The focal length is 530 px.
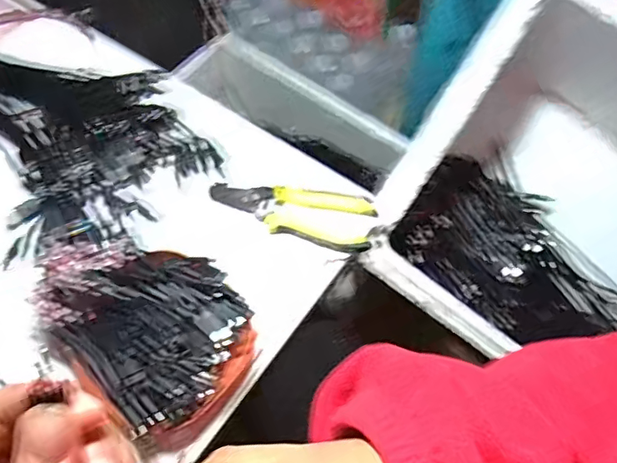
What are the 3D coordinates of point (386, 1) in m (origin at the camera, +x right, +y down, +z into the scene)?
(0.132, -0.390, 0.908)

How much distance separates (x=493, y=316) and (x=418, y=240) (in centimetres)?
11.8

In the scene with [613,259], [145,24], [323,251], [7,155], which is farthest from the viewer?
[145,24]

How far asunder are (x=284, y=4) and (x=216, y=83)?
0.201 meters

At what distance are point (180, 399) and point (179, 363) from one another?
26 millimetres

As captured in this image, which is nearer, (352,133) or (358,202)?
(358,202)

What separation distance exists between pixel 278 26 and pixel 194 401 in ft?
2.747

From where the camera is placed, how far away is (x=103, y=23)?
825 mm

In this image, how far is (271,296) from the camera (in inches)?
18.64

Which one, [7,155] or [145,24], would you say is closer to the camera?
[7,155]

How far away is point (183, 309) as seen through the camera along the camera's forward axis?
418 millimetres

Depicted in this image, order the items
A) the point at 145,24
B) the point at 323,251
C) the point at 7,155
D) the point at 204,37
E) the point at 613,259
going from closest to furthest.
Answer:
the point at 323,251
the point at 7,155
the point at 613,259
the point at 145,24
the point at 204,37

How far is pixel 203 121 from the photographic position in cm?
55.4

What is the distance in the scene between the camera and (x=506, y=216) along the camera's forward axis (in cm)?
63.4

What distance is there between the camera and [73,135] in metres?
0.535

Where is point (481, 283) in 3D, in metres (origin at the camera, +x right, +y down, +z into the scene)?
(0.194, 0.058, 0.593)

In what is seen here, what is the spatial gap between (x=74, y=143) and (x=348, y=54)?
577mm

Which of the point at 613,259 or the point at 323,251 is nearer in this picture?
the point at 323,251

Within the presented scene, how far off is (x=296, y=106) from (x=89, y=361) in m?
0.750

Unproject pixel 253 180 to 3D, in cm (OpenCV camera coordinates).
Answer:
(-5.4, -5.0, 52.4)

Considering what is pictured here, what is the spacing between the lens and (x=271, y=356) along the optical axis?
44.9 cm

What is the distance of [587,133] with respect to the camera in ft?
2.369

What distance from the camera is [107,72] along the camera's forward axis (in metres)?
0.596
